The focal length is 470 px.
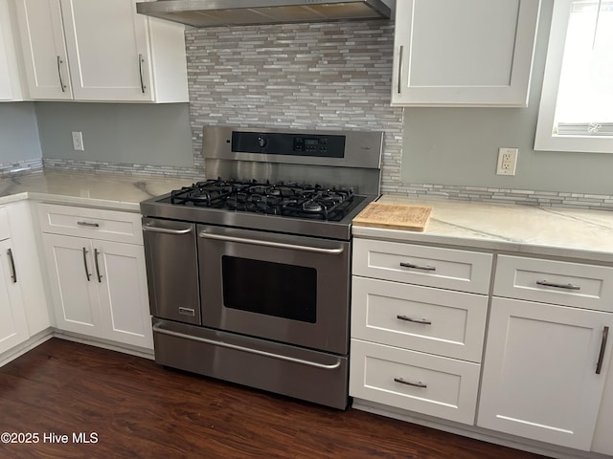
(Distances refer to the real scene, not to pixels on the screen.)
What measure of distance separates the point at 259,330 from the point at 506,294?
1.04 metres

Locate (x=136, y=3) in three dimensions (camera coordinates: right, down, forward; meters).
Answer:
(-0.77, -1.02, 2.11)

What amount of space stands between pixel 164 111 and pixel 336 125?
1.05 m

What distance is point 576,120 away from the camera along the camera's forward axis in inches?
78.9

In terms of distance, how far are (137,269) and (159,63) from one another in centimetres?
104

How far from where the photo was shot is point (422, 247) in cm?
175

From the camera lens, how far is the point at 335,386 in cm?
203

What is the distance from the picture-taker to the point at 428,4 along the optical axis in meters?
1.79

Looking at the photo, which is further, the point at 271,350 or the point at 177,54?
the point at 177,54

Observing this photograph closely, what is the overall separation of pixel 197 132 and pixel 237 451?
167 cm

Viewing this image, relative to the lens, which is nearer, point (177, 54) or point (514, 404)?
point (514, 404)

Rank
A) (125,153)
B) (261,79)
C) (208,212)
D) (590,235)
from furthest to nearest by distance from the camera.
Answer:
(125,153)
(261,79)
(208,212)
(590,235)

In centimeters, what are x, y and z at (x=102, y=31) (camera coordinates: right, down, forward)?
(-101, -99, 233)

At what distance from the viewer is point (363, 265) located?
1854mm

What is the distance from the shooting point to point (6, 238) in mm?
2316

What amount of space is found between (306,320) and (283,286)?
0.57ft

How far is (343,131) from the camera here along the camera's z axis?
2.28 m

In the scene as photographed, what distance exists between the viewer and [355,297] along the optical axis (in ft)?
6.24

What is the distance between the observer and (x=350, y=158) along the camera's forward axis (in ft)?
7.47

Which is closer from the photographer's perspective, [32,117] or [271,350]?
[271,350]

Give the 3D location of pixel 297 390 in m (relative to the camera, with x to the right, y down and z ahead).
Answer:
(-0.04, 0.72, 2.10)

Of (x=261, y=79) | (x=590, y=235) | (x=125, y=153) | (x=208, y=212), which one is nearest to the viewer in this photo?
(x=590, y=235)

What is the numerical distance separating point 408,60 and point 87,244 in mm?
1758
